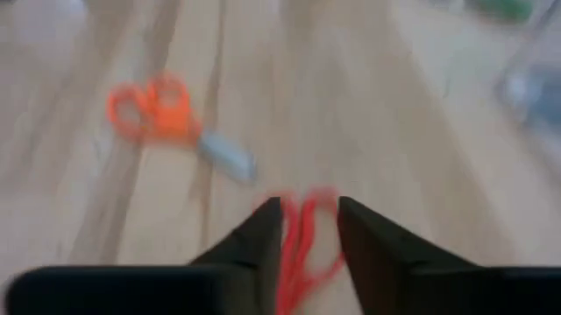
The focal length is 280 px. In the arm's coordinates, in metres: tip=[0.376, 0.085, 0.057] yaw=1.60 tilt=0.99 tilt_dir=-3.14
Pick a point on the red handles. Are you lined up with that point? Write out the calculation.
Red handles: pixel (301, 241)
Spot straight below the gripper: (296, 258)
Gap right in the image ≈ 0.004 m
Gap up in the image ≈ 0.010 m
Image right, in the arm's axes = (cos(yaw), sin(yaw)) = (cos(1.60), sin(1.60)) = (-0.029, 1.000)
Image up, in the arm's axes = (-sin(yaw), cos(yaw)) = (-1.000, -0.029)
Move = gap right × image right + gap up × image up = 0.004 × (-0.029, 1.000) + 0.010 × (-1.000, -0.029) = (-0.010, 0.004) m
New position = tip + move = (0.376, 0.085) + (-0.010, 0.004) = (0.366, 0.089) m
Distance to move = √((-0.010)² + 0.004²) = 0.011 m
Lined up (within 0.02 m)? 0.011 < 0.02, so yes
